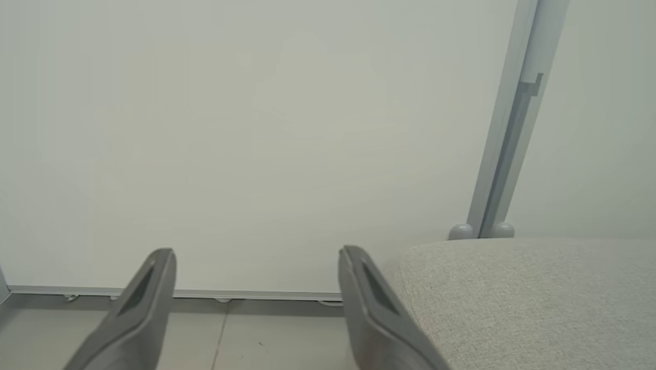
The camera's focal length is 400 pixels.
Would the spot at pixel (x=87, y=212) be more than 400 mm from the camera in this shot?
Yes.
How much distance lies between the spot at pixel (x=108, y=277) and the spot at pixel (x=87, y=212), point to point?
153 mm.
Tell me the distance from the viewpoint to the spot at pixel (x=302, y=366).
737 mm.
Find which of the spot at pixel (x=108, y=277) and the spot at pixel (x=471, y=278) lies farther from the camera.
The spot at pixel (x=108, y=277).
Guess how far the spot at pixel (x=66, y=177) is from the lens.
669 mm.
